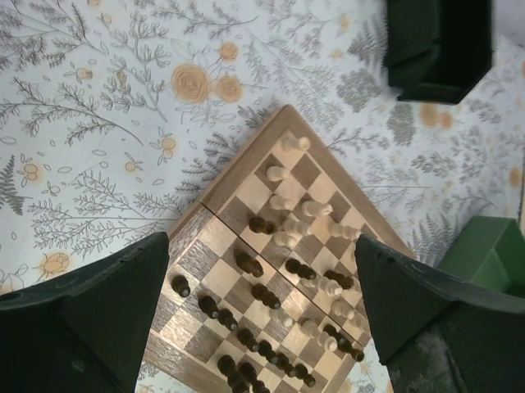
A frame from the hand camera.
In the image, to move the board located at (212, 229) to the chessmen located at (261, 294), is the direction down or up?
down
gripper needs to line up with the board located at (212, 229). which way should it move sideways, left or right?
left
